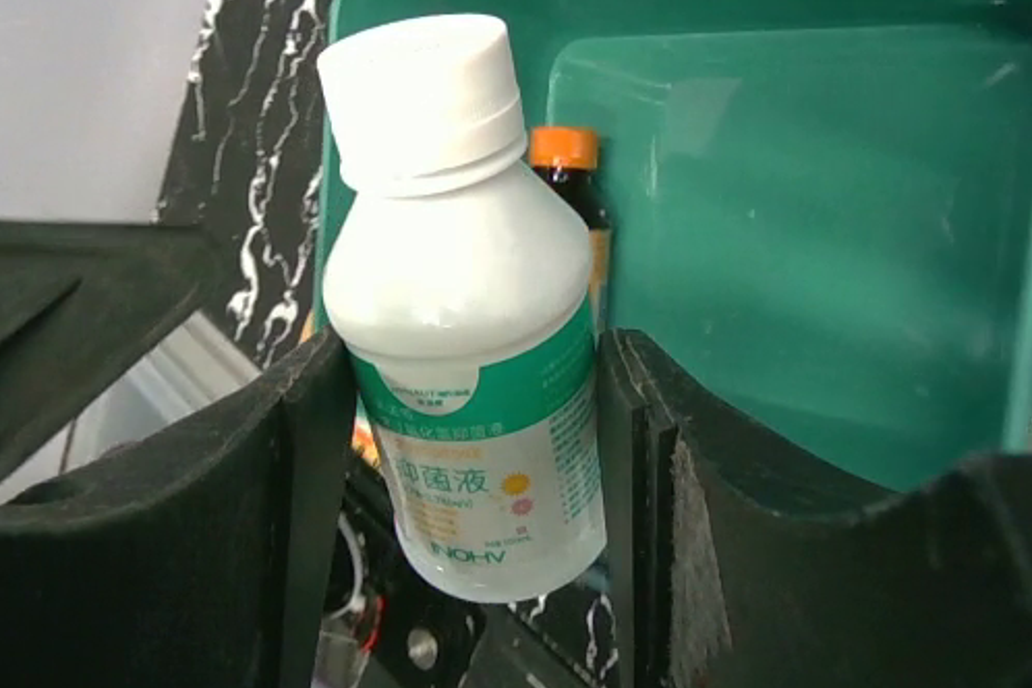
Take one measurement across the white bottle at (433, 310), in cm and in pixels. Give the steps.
Actual span ≈ 4.0 cm
Edges: (329, 316), (585, 303)
Span in the image = √((585 − 329)² + (316 − 303)²) = 256 px
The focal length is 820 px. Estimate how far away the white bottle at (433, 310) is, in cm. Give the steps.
Depth = focal length × actual span / span in the image = 820 × 4.0 / 256 = 12.8 cm
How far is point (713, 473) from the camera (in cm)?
7.7
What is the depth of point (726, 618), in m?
0.06
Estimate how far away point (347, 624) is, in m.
0.46
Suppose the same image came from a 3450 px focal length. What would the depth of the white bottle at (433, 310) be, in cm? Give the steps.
Depth = focal length × actual span / span in the image = 3450 × 4.0 / 256 = 53.9 cm
